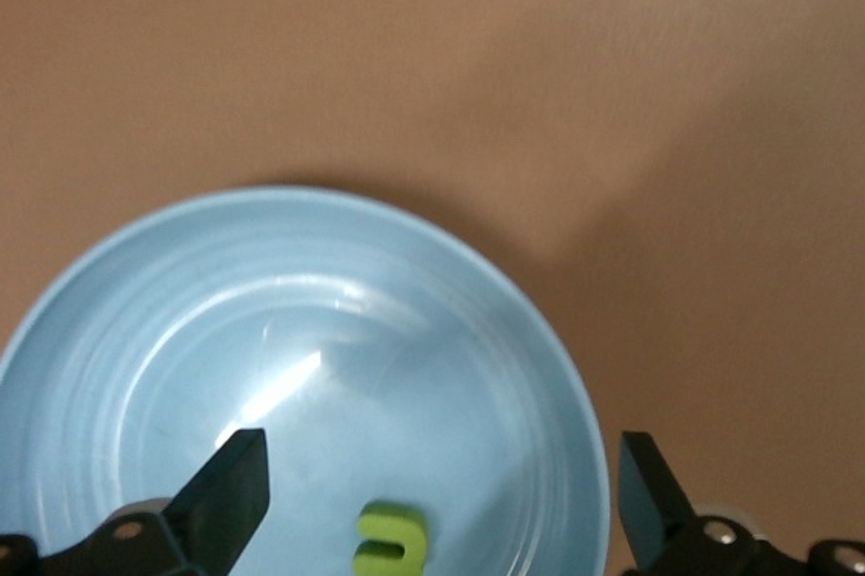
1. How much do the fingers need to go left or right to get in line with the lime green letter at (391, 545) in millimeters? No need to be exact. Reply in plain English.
From here, 20 millimeters left.
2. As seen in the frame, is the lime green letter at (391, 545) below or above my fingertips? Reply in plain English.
The lime green letter at (391, 545) appears below the fingertips in the frame.
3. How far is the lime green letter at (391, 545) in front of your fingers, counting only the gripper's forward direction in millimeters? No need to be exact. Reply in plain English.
Approx. 36 millimeters.
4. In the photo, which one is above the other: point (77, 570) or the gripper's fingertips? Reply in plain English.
In the photo, the gripper's fingertips are above point (77, 570).
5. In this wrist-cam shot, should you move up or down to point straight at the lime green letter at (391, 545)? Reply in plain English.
Down in the wrist-cam view.
